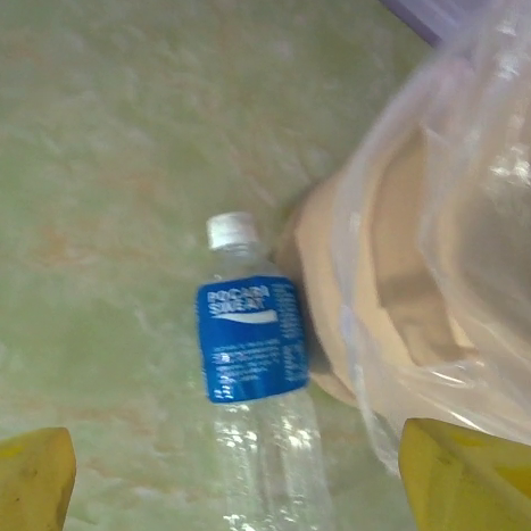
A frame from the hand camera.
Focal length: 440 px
Prompt: Would the blue-labelled bottle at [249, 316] remain out ahead of the end effector after it moves 0.3 metres forward?
Response: No

Prompt: Based on this wrist cam shot, is the blue-labelled bottle left of where the TCP is now?
Response: No

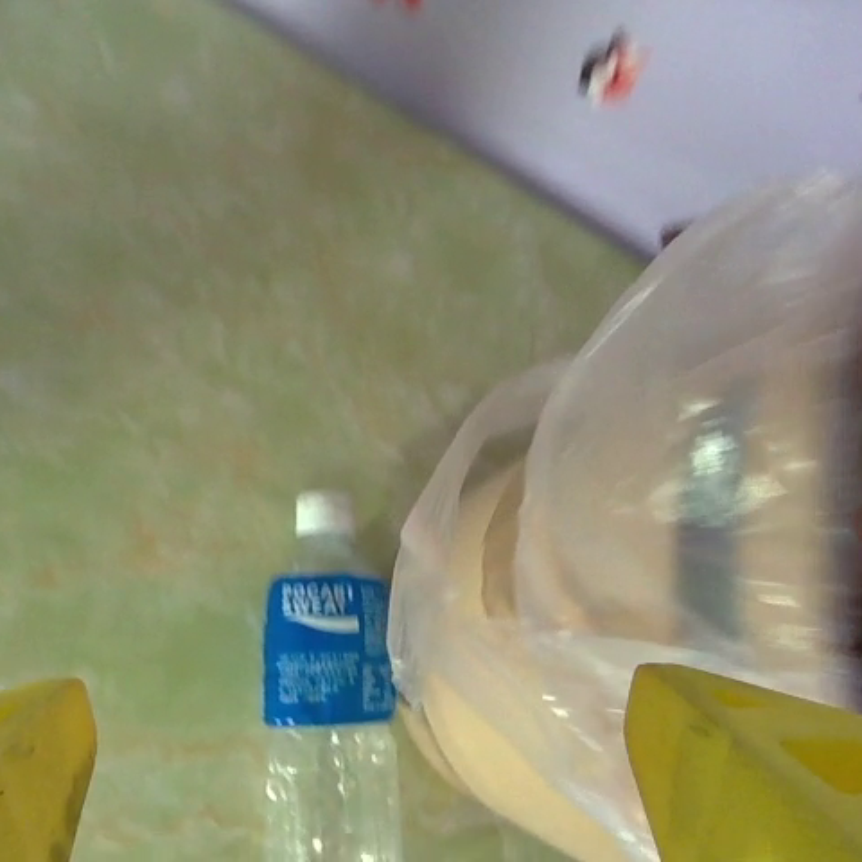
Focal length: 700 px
Prompt: Would the white-capped bottle at [331, 782] remain out ahead of the end effector after it moves 0.1 metres forward?
Response: Yes

